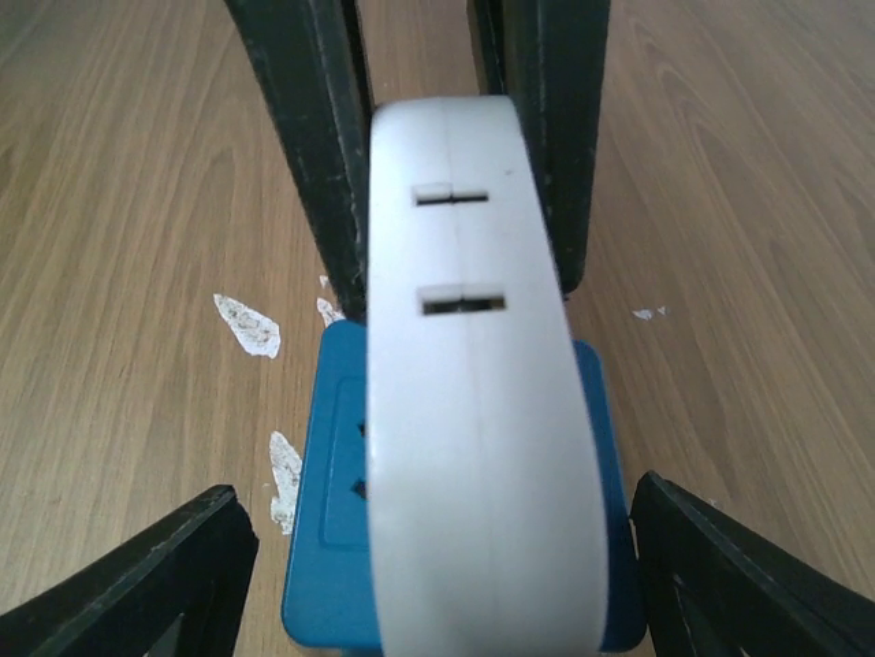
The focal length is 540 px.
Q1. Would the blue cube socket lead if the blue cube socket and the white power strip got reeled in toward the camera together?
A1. No.

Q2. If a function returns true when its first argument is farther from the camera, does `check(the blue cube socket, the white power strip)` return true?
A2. Yes.

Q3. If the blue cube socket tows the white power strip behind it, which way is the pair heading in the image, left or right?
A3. Left.

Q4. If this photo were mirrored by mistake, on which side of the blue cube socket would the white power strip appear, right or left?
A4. Left.

